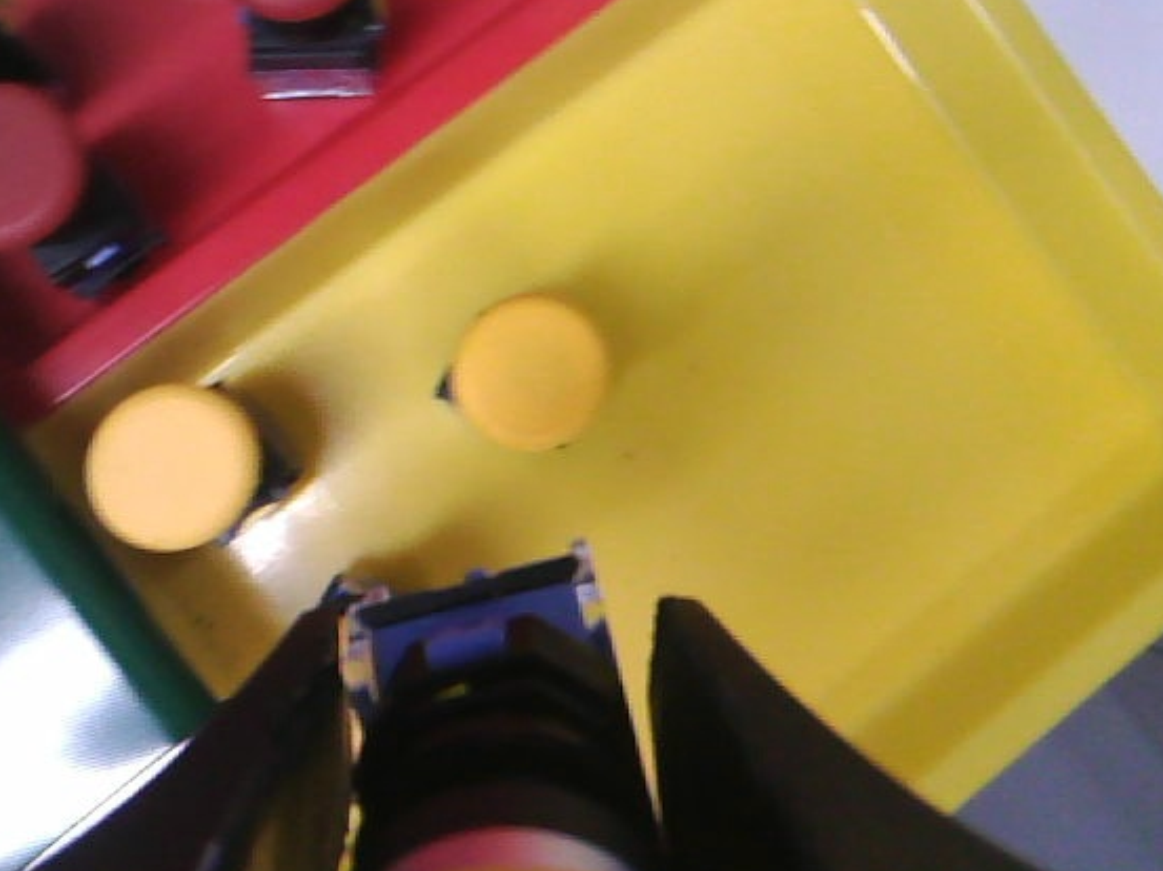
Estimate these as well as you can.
Query: Report the depth value at the red button seen at (1,158). I need it in centimeters. A rough figure will do. Say it as you would aloud.
Result: twenty-four centimetres
Query: How wide must the gripper open to fit around the yellow button seen at (173,457)? I need it in centimeters. A rough figure will do. Say it as you would aloud.
Result: four centimetres
Query: What is the distance between the camera and the yellow tray seen at (861,242)? I need it in centimeters. A rough figure will do. Say it as you would aloud.
Result: thirty-three centimetres
Query: Between the yellow button seen at (173,457) and the red button seen at (1,158), how far is it? I need it in centimeters. A rough figure will do. Say it as you would aloud.
Result: eight centimetres
